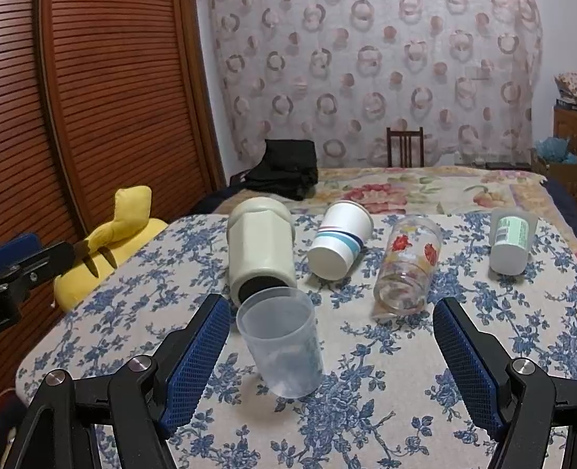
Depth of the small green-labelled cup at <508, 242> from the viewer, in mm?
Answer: 294mm
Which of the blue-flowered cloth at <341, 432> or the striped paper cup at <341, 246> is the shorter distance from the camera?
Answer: the blue-flowered cloth
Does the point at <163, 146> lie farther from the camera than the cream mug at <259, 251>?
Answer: yes
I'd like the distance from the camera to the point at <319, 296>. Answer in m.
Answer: 0.352m
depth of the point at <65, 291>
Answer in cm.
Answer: 63.4cm
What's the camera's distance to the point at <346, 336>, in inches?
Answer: 11.7in
